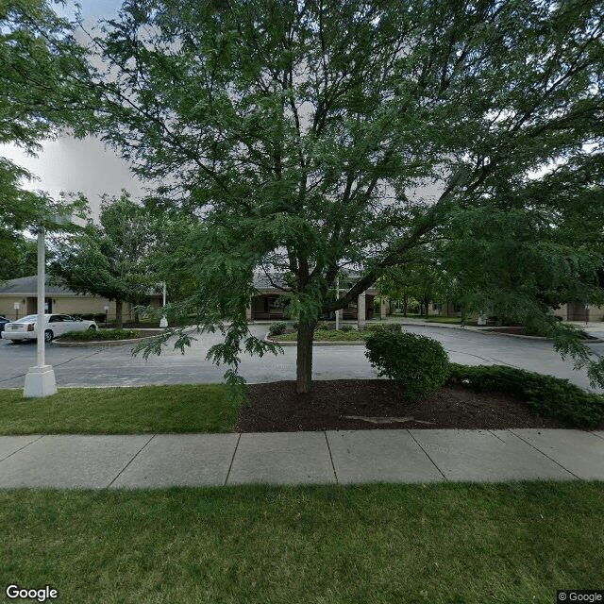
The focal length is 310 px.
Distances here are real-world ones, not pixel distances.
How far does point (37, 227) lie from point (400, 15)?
7627 mm

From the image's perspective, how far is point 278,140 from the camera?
359 cm

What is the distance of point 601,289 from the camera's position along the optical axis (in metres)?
3.02

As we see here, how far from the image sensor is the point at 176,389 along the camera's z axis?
6789 millimetres

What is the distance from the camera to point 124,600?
2094 millimetres

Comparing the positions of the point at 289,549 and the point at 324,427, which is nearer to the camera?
the point at 289,549

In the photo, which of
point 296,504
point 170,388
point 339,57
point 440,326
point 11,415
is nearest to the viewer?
point 296,504

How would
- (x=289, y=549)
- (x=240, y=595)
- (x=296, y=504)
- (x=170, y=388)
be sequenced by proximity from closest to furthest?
(x=240, y=595), (x=289, y=549), (x=296, y=504), (x=170, y=388)

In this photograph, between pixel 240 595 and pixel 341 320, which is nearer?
pixel 240 595

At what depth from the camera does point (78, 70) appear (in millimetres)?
3244

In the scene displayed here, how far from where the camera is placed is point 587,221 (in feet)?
11.2

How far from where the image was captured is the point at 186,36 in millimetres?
3482

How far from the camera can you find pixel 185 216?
4523 mm

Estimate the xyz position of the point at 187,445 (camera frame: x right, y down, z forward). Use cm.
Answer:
(-162, 204, 437)

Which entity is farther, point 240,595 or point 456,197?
point 456,197

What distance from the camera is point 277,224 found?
2.65 metres

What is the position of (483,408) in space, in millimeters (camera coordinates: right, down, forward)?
(3279, 1916, 5578)

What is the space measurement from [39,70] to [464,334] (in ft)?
71.2

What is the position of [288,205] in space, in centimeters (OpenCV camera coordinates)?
(-14, -101, 322)

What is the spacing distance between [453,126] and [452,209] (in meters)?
1.31

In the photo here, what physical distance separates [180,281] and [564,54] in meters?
5.67

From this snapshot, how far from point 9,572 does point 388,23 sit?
22.7 feet

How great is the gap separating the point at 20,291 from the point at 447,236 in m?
36.5
